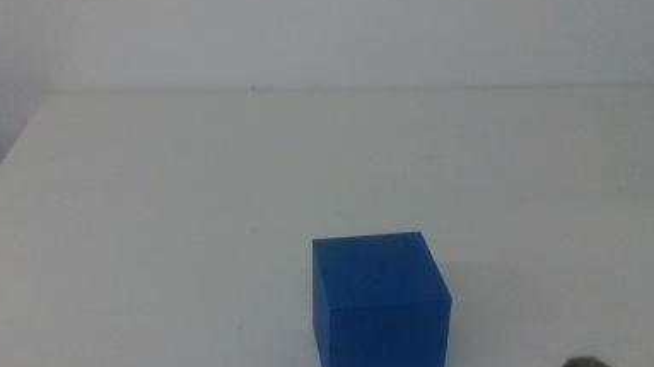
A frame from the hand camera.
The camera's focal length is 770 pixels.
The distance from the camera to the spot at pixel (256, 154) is 54.7 centimeters.
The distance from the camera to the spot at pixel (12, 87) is 63.8 centimeters.
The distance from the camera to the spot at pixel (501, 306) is 39.2 centimeters.
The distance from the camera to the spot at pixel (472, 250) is 43.9 centimeters.
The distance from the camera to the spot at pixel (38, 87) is 63.8 centimeters.
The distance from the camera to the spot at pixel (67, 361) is 35.5 centimeters.
